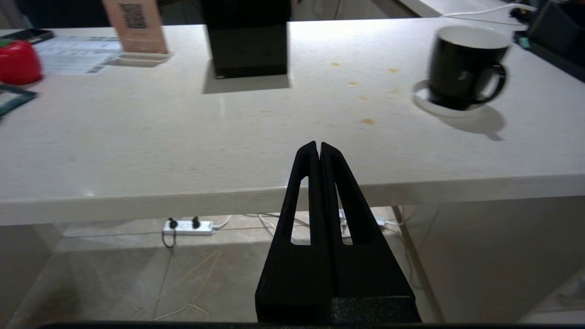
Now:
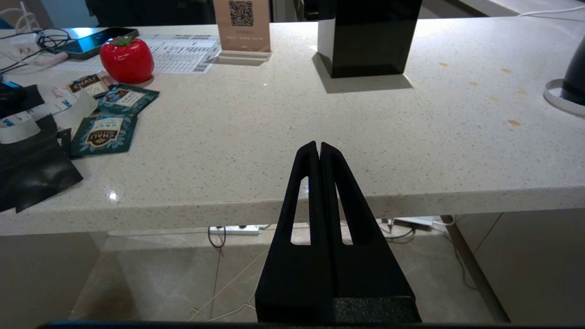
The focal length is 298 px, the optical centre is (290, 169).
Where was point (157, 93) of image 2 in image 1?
[34, 94]
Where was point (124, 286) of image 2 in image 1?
[72, 287]
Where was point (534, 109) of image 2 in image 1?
[397, 108]
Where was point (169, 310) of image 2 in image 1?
[114, 310]
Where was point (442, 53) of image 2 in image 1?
[340, 54]
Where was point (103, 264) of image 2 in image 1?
[53, 265]
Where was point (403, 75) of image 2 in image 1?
[288, 75]
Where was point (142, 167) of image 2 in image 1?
out of view
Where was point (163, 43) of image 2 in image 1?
[73, 45]
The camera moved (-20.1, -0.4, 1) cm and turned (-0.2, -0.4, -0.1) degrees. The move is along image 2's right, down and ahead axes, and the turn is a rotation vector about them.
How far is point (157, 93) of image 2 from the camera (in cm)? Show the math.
Same point in image 1: (34, 94)
Lens distortion: small
Corrected for the turn = (34, 94) rotated by (0.2, 0.4, 0.1) degrees = (38, 93)
Disparity in x = 38 − 157 = -119 px
Pixels from centre = 38 − 290 = -252 px
Depth = (focal length × move right − pixels from centre × move ahead) ÷ disparity = (298 × (-20.1) − (-252) × 1) ÷ (-119) = (-5989.8 − (-252)) ÷ (-119) = -5737.8 ÷ (-119) = 48.2 cm
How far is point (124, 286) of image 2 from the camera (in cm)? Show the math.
Same point in image 1: (72, 287)
Lens distortion: small
Corrected for the turn = (72, 287) rotated by (0.2, 0.4, 0.1) degrees = (75, 285)
Disparity in x = 75 − 124 = -49 px
Pixels from centre = 75 − 290 = -215 px
Depth = (focal length × move right − pixels from centre × move ahead) ÷ disparity = (298 × (-20.1) − (-215) × 1) ÷ (-49) = (-5989.8 − (-215)) ÷ (-49) = -5774.8 ÷ (-49) = 117.9 cm
